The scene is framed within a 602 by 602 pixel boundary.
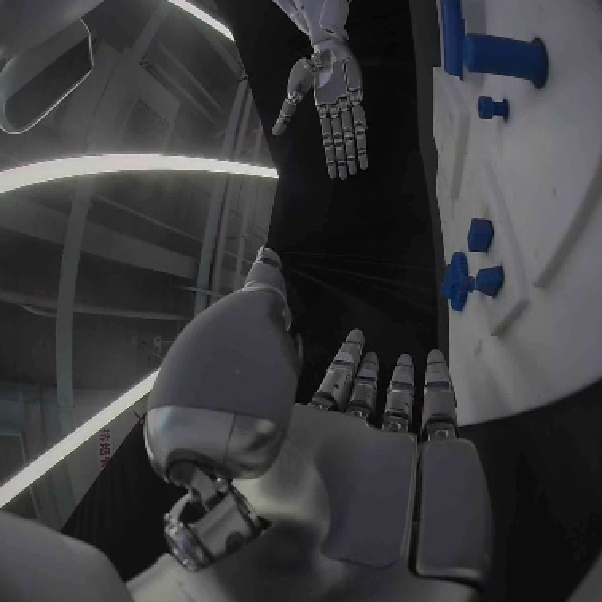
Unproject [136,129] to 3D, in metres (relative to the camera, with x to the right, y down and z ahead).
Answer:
(-1.823, -1.471, 1.646)

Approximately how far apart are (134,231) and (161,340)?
1029mm

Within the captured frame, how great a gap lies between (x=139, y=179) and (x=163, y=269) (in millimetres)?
885

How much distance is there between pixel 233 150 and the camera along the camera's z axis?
2473mm

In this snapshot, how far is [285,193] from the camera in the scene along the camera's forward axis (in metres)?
1.711

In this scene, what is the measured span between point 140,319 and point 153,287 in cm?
32.6

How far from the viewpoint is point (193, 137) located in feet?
7.602

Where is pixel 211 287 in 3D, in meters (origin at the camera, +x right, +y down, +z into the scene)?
(-1.107, -0.126, 2.510)

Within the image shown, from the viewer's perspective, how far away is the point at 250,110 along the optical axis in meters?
2.424

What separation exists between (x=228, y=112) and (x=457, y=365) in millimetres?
3535

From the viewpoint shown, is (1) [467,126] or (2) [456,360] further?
(2) [456,360]

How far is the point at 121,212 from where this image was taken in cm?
171.0

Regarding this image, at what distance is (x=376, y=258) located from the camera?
44.44 inches

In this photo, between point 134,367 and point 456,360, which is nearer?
point 456,360

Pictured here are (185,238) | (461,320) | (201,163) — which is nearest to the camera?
(461,320)

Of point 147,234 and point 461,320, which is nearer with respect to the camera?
point 461,320

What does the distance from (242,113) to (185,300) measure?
6.994 ft

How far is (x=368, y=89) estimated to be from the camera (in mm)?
945

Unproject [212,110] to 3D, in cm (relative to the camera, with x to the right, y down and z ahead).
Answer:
(-127.2, -215.3, 243.4)

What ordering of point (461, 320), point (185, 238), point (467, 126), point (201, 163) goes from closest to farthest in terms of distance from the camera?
point (467, 126) → point (461, 320) → point (201, 163) → point (185, 238)

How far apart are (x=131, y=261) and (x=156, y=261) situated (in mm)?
299

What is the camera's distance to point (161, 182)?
208.1 cm

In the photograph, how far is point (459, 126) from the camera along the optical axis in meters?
0.165
